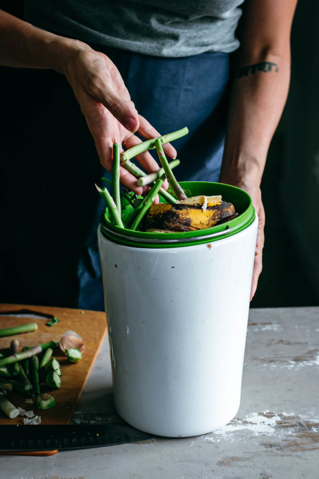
Given 1.4 m, is the white ceramic compost bin nearer the camera than that? Answer yes or no.
Yes.
Please estimate how far the banana peel at (188, 214) lies from the white ceramic compost bin at (180, 318). Report lengths in metres. Roughly is fine.
0.12 m.
Compare the depth of the spot at (167, 255) and the spot at (262, 115). Which is farther?
The spot at (262, 115).
Tell me how far into the scene the banana peel at (188, 214) sits, measured from the camera. Report lengths in metres. Roughly is fine.
0.80 m.
The spot at (37, 36) — depth? Report lengths in metres. Roughly is fine.
0.99 m.
What's the straight distance from the spot at (37, 36) over to the spot at (255, 373)? Report lengths in metres. Roughly is fine.
0.56 m.
